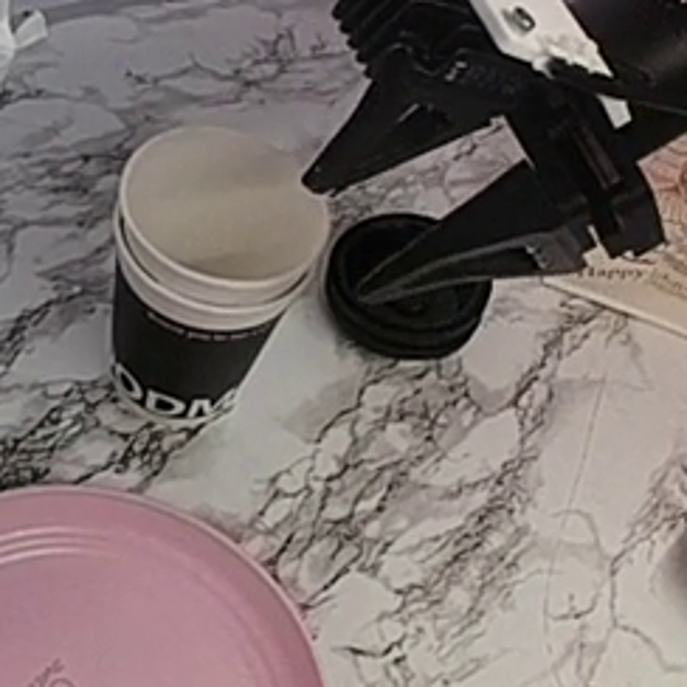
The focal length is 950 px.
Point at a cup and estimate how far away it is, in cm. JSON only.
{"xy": [218, 226], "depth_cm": 41.0}
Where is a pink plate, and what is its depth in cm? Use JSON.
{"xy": [99, 677], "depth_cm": 36.6}
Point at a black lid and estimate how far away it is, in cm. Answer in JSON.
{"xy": [426, 325], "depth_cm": 49.8}
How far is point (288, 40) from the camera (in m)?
0.691
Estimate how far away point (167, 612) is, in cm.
39.0
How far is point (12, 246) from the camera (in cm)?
50.5
